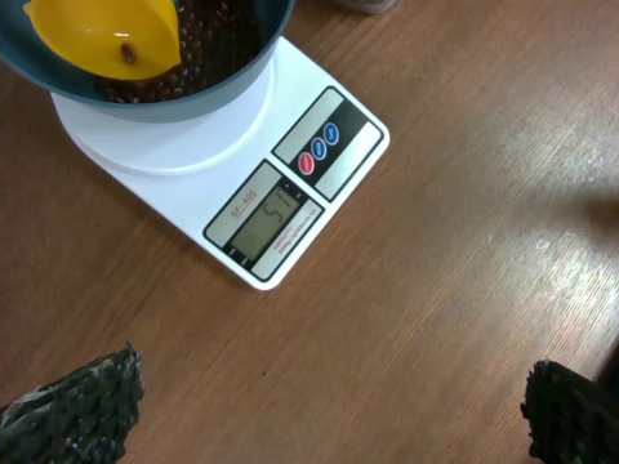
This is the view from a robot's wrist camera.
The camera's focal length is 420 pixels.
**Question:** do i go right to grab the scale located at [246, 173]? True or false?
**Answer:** false

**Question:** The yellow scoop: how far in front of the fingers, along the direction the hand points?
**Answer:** 16.3 centimeters in the pointing direction.

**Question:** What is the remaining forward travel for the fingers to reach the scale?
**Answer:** 20.6 centimeters more.

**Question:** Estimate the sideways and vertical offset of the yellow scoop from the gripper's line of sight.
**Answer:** Needs 11.6 centimeters left and 6.9 centimeters up to point at the yellow scoop.

